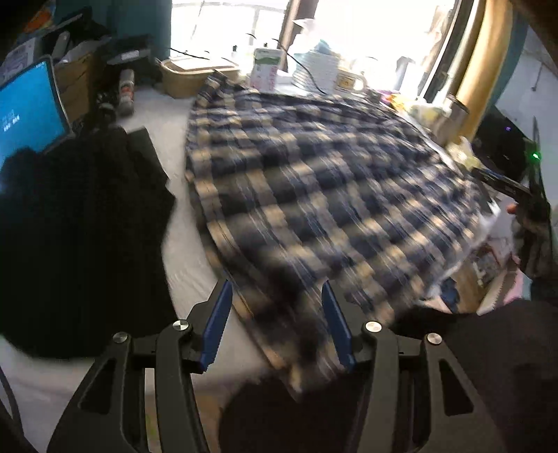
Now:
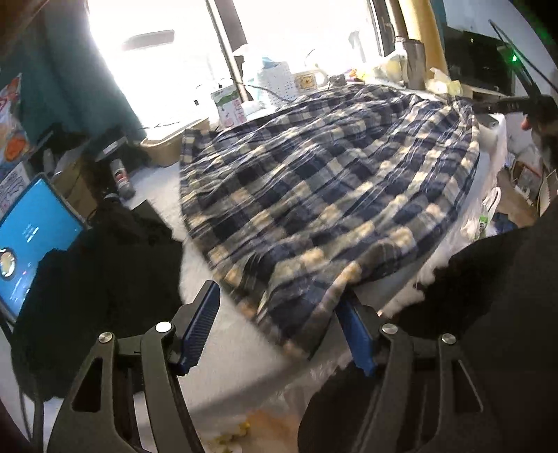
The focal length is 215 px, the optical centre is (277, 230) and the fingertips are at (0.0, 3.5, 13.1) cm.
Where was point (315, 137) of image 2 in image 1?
[346, 153]
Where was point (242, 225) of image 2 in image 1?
[250, 210]
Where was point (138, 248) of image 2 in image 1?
[131, 191]
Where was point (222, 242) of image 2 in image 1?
[226, 219]
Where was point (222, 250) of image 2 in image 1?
[226, 230]
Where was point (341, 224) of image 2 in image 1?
[351, 258]
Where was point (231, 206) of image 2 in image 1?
[246, 187]
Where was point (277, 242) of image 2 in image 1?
[288, 250]
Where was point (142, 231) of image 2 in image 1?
[139, 172]
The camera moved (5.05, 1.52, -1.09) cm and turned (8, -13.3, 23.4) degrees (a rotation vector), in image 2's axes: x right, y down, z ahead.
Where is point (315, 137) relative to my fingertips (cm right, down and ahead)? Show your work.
In image 1: (346, 153)
Lens distortion: small
With the camera's turn undone = (346, 153) rotated by (-8, 13.3, -23.4) degrees = (367, 148)
Shift in x = 367 - 315 = 52 px
Pixels from centre = 367 - 277 = 90 px
Depth = (focal length × move right - pixels from centre × move ahead) / shift = (215 × 5.05 - 90 × (-1.09)) / 52 = (1085.75 - (-98.1)) / 52 = 1183.85 / 52 = 22.8 cm
Right of the camera ≈ 4.3 cm
Down from the camera ≈ -10.8 cm
Offset = (right, down, depth) - fingertips = (4.3, -10.8, 22.8) - (0.0, 3.5, 13.1) = (4.3, -14.3, 9.7) cm
Is that point where the fingertips would close? no
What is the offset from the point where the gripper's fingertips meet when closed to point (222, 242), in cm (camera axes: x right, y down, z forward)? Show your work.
In image 1: (226, 219)
Lens distortion: small
With the camera's turn undone = (226, 219) rotated by (-8, 13.3, -23.4) degrees = (281, 259)
Shift in x = 281 - 222 = 59 px
Pixels from centre = 281 - 277 = 4 px
Depth = (focal length × move right - pixels from centre × move ahead) / shift = (215 × 5.05 - 4 × (-1.09)) / 59 = (1085.75 - (-4.36)) / 59 = 1090.11 / 59 = 18.5 cm
Right of the camera ≈ -4.9 cm
Down from the camera ≈ 1.0 cm
Offset = (right, down, depth) - fingertips = (-4.9, 1.0, 18.5) - (0.0, 3.5, 13.1) = (-4.9, -2.5, 5.4) cm
Is that point where the fingertips would close? no
